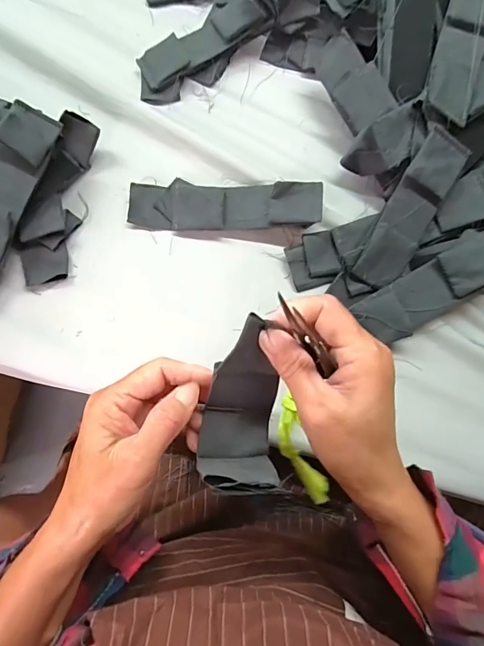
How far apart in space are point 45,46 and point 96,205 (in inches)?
9.11

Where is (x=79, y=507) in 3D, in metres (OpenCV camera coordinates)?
(-0.092, 0.104, 0.225)

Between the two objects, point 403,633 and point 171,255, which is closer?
point 403,633

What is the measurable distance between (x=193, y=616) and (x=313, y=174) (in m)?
0.404

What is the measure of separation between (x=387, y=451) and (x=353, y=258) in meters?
0.204

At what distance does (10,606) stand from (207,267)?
30.5 cm

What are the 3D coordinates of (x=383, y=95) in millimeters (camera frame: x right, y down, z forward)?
(138, -220, 406)

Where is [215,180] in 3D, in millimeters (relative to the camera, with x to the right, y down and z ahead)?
(-28, -149, 436)

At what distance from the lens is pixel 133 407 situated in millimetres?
244

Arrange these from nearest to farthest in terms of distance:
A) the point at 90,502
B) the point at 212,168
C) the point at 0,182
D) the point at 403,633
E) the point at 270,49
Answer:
the point at 90,502 → the point at 403,633 → the point at 0,182 → the point at 212,168 → the point at 270,49

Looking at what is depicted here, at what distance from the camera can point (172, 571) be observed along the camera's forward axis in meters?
0.331

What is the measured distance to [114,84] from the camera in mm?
483

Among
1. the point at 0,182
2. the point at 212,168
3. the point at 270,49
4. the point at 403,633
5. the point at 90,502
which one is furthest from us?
the point at 270,49

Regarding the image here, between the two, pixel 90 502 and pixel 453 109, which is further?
pixel 453 109

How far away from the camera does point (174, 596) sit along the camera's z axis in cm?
24.3

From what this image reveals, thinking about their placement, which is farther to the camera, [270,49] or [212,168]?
[270,49]

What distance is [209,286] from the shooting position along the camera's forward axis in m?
0.415

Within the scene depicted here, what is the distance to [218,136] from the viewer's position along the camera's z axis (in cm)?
45.7

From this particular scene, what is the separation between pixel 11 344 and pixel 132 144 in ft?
0.812

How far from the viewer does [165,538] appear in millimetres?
356

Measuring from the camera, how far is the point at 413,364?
1.302ft

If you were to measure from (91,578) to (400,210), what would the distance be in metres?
0.426

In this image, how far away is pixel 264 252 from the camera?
1.360 feet
